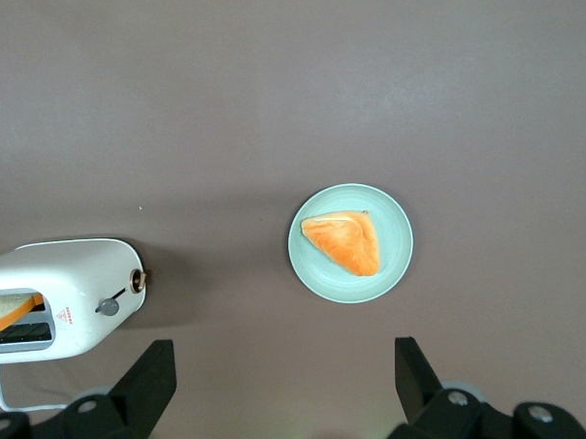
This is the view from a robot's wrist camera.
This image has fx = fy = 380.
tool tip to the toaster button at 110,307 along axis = 328 mm
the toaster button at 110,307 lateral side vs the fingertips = left
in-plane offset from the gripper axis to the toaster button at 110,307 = left: 262 mm, then down: 125 mm
